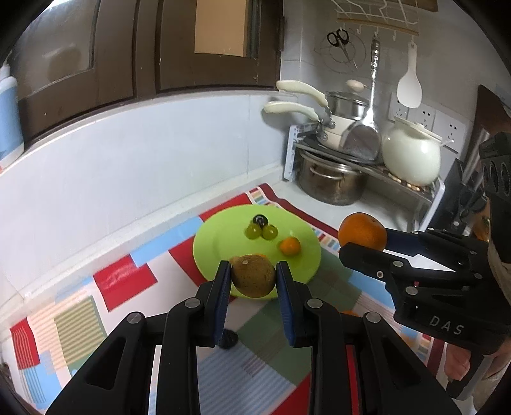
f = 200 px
(1) In a horizontally flipped copy of this photo, is the white jar to the left or right of the dark grape located at (x=259, y=220)?
Solution: left
(2) If the white jar slid into the brown kiwi, which way would the brown kiwi get knocked from the camera's view, left or right?
Solution: left
